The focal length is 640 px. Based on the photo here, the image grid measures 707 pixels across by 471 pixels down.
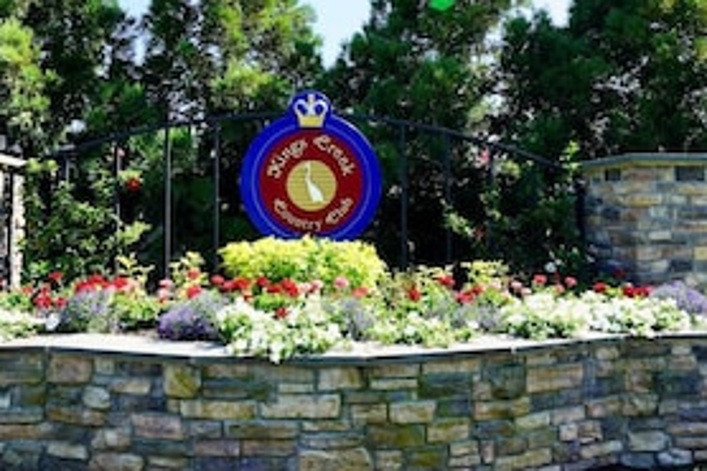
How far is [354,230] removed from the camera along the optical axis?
6.18 m

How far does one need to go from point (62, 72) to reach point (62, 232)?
2311 mm

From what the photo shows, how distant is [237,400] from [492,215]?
3.68 m

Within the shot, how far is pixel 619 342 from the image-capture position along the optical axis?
4.27 meters

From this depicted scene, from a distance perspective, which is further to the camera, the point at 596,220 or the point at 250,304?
the point at 596,220

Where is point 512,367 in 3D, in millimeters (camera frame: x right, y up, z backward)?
(916, -756, -3941)

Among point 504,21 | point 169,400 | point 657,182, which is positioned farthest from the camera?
point 504,21

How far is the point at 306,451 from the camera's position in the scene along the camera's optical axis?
3.63 m

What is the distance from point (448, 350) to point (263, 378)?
1065 millimetres

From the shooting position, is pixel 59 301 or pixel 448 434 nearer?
pixel 448 434

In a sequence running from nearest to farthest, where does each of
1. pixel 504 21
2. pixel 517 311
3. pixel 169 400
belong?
pixel 169 400 → pixel 517 311 → pixel 504 21

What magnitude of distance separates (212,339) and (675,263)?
3.83 metres

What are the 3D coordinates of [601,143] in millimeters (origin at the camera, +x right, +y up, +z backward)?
(2982, 1154, -7952)

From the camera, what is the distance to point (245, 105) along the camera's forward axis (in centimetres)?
727

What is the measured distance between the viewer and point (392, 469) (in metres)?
3.71

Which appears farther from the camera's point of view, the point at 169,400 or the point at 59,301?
the point at 59,301

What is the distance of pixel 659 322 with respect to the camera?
178 inches

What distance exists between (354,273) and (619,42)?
4907 mm

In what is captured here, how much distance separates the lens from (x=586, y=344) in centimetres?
415

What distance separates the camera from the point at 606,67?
303 inches

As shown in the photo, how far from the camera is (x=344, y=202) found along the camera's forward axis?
20.2ft

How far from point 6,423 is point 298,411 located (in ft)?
5.60

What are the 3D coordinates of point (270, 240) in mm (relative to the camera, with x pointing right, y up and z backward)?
(-780, -24, -5839)
